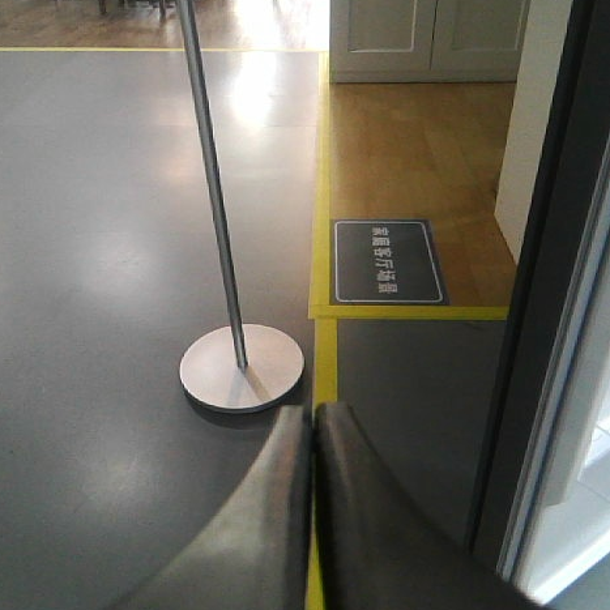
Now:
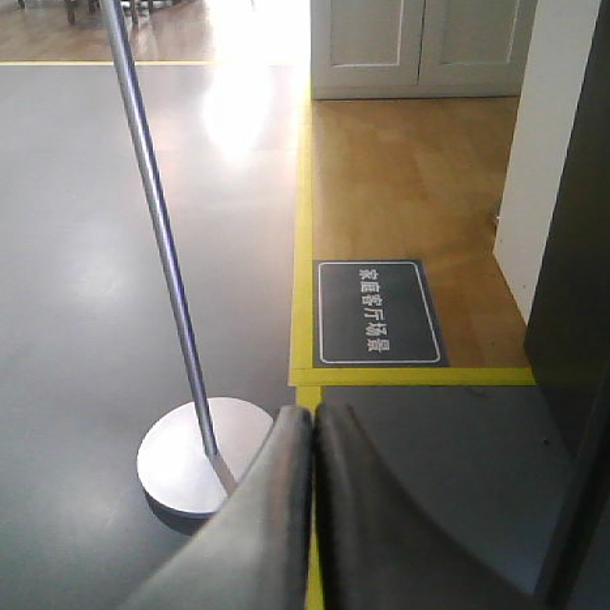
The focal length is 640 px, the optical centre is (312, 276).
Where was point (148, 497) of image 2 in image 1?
[189, 396]
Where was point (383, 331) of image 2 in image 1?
[392, 277]
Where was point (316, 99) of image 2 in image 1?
[334, 83]
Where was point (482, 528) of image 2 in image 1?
[473, 426]
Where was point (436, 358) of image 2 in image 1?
[439, 298]
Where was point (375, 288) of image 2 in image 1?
[386, 242]
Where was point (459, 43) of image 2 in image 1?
[469, 31]
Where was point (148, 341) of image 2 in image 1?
[184, 281]
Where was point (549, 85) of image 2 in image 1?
[542, 57]
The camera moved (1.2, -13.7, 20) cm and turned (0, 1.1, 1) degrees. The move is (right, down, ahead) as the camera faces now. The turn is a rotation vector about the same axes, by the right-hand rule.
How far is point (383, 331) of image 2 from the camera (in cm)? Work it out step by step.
Match in image 1: (392, 277)
Lens distortion: small
Without the rotation = (392, 277) rotated by (0, -1.1, -1) degrees = (380, 276)
Disparity in y = 276 - 331 = -55 px
Pixels from centre = 276 - 276 = 0 px
Depth = (focal length * move down - pixels from centre * move ahead) / disparity = (640 * (-13.7) - 0 * 20) / (-55) = (-8768 - 0) / (-55) = -8768 / (-55) = 159.4 cm
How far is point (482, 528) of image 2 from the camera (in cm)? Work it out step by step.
Match in image 1: (473, 426)
Lens distortion: small
Without the rotation = (473, 426) rotated by (0, -1.1, -1) degrees = (463, 423)
Disparity in y = 423 - 528 = -105 px
Pixels from centre = 423 - 276 = 147 px
Depth = (focal length * move down - pixels from centre * move ahead) / disparity = (640 * (-13.7) - 147 * 20) / (-105) = (-8768 - 2940) / (-105) = -11708 / (-105) = 111.5 cm
